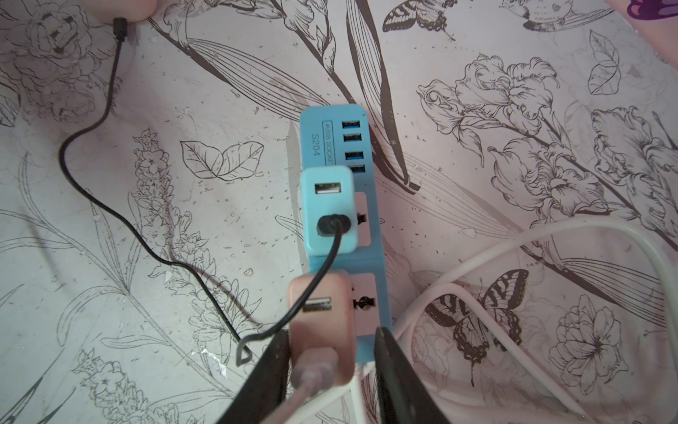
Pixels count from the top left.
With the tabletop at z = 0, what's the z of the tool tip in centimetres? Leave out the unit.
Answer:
8.1
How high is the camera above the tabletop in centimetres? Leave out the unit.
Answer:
18.4
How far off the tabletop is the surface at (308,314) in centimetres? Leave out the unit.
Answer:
7.9
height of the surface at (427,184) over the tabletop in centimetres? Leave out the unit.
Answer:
0.0
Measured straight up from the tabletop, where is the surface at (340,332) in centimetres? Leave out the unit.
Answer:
8.0
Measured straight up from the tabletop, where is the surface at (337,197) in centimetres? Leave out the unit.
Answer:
7.6
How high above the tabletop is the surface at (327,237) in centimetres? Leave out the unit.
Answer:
7.7
